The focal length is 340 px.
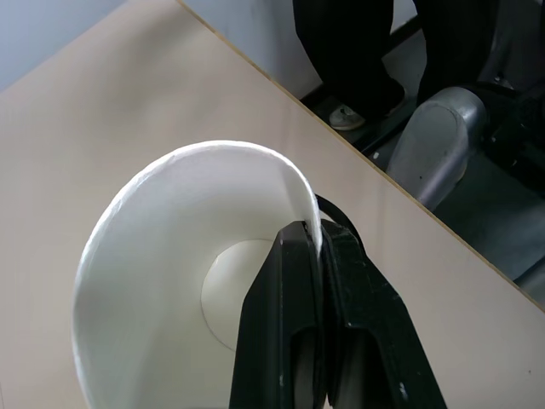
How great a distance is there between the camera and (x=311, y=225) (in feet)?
0.273

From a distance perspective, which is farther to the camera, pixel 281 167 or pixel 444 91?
pixel 444 91

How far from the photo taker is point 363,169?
0.283 metres

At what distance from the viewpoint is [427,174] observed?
1.344 feet

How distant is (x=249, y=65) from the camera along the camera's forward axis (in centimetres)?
37.2

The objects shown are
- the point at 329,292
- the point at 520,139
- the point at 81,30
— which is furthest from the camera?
the point at 81,30

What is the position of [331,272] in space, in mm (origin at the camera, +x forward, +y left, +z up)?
(68, -12, -13)

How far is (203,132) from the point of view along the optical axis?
349 millimetres

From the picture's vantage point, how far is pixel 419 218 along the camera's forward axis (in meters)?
0.254

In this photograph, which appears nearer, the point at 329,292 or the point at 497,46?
the point at 329,292

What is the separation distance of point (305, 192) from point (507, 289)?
20.9 centimetres

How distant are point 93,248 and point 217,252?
6.2 cm

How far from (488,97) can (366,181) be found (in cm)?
25.2

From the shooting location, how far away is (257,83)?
1.170 ft

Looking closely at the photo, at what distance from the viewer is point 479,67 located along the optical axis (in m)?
0.608

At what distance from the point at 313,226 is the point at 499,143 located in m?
0.421

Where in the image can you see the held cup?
[171,256]

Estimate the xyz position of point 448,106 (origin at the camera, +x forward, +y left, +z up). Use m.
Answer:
(0.410, -0.216, 0.123)
